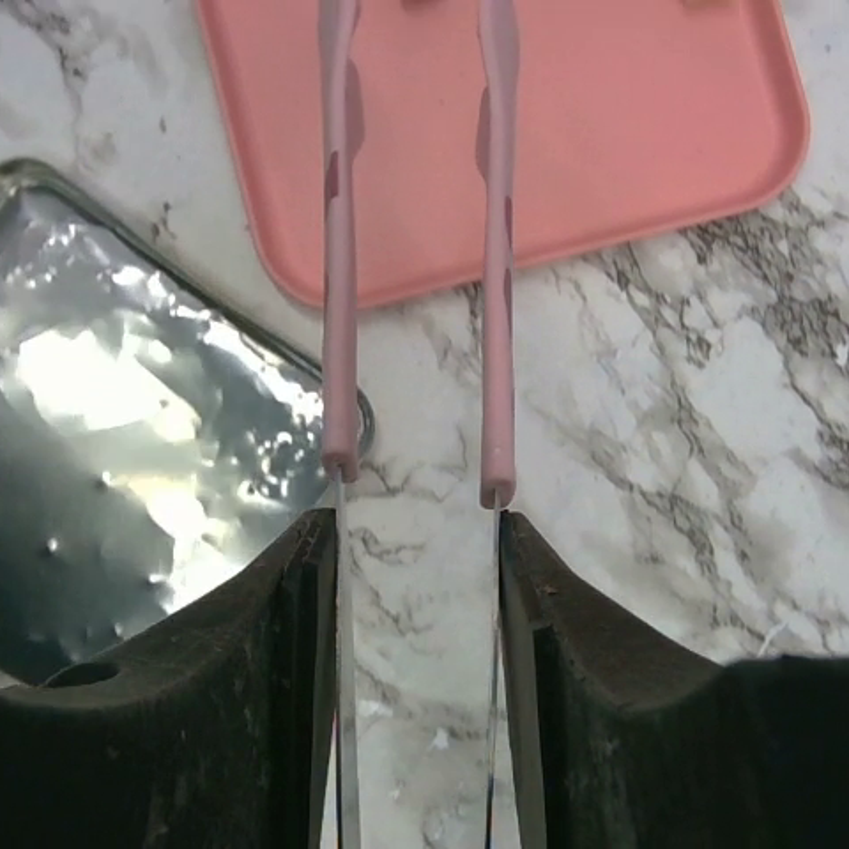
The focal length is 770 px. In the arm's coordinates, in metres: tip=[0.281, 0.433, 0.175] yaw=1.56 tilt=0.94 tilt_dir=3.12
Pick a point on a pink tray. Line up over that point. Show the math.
Pink tray: pixel (664, 105)
Spot straight below the gripper: (427, 502)
Error right in the image ≈ 0.095 m
Error up in the image ≈ 0.158 m
Image right, in the arm's axes = (cos(yaw), sin(yaw)) = (cos(1.56), sin(1.56)) = (0.011, 1.000)
Image up, in the arm's axes = (-sin(yaw), cos(yaw)) = (-1.000, 0.011)
Move = error right · image right + error up · image up = 0.095 · (0.011, 1.000) + 0.158 · (-1.000, 0.011) = (-0.157, 0.097) m
Goal = tip + move = (0.281, 0.433) + (-0.157, 0.097) = (0.124, 0.530) m
Distance to move = √((-0.157)² + 0.097²) = 0.185 m
Lined up to begin with (within 0.02 m)? 0.185 ≥ 0.02, so no
